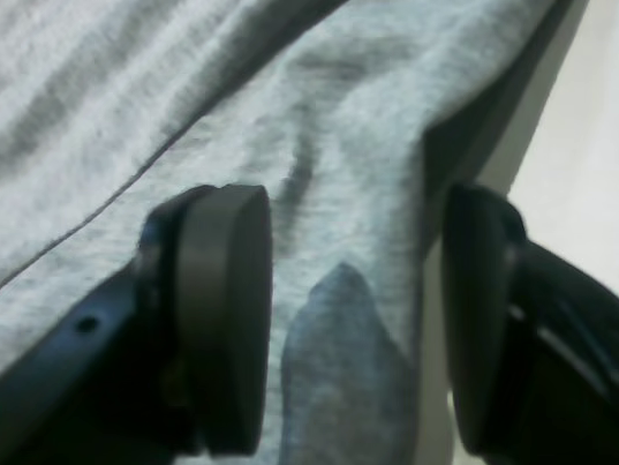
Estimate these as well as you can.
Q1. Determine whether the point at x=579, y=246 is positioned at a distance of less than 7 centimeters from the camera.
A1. no

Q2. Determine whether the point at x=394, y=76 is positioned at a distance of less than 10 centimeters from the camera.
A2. no

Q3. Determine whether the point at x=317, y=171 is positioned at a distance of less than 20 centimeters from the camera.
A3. yes

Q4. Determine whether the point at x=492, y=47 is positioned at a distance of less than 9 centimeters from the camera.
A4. no

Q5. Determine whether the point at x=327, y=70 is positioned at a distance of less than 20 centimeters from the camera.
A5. yes

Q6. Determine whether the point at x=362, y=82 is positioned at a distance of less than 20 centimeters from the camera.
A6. yes

